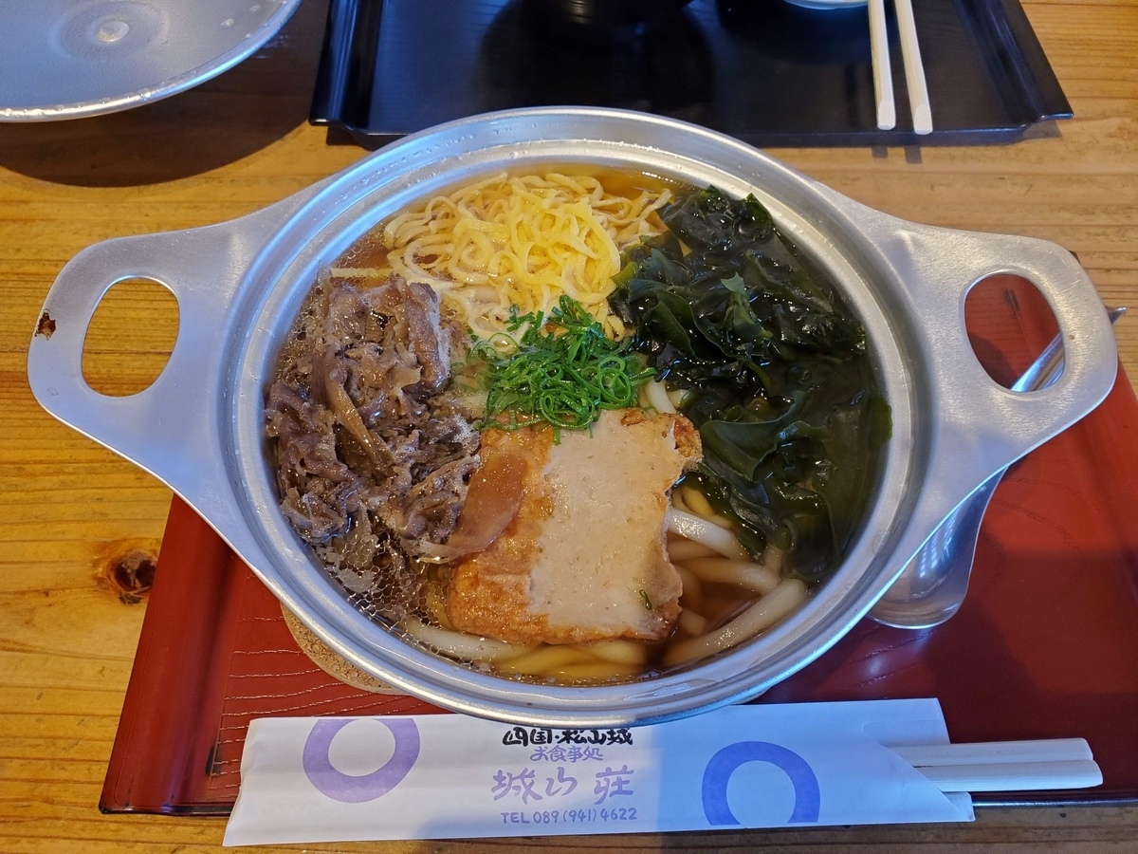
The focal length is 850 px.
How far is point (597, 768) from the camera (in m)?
0.24
